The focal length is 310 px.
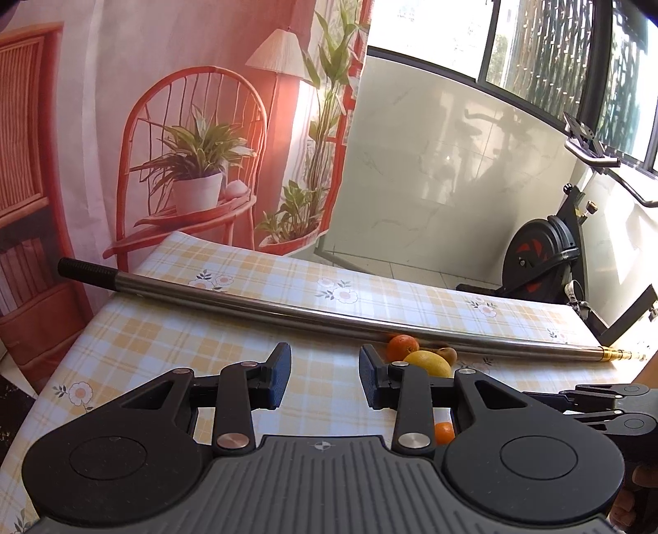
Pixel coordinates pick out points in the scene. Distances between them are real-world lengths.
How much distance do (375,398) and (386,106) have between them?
1.339 metres

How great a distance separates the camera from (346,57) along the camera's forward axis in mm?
843

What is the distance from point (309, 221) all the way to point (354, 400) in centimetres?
88.2

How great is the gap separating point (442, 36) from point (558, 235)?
1.066 metres

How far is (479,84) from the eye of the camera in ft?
3.727

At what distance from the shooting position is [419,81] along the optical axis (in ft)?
3.576

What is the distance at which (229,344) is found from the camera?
1.106 ft

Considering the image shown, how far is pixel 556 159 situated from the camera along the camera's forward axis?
118.9 centimetres

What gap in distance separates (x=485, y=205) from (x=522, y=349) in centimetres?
122.2

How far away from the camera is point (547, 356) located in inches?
15.44

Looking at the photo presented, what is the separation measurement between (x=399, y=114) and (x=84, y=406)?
54.96 inches

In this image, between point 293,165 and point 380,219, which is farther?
point 380,219

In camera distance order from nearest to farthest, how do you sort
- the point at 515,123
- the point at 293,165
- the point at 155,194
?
the point at 155,194
the point at 293,165
the point at 515,123

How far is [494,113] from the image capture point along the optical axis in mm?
1134

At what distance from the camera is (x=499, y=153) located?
1.237 meters

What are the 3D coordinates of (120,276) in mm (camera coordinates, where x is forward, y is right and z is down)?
(353, -276, -2)

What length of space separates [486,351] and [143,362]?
438 mm

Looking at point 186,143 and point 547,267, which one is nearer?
point 186,143

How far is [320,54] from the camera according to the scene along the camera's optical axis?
0.738 m

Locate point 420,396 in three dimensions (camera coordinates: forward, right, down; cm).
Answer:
(8.1, 2.8, 3.4)

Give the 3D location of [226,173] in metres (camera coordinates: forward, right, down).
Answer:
(0.685, -0.233, -0.250)

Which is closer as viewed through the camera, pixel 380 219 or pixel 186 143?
pixel 186 143

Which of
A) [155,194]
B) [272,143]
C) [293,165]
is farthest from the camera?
[293,165]
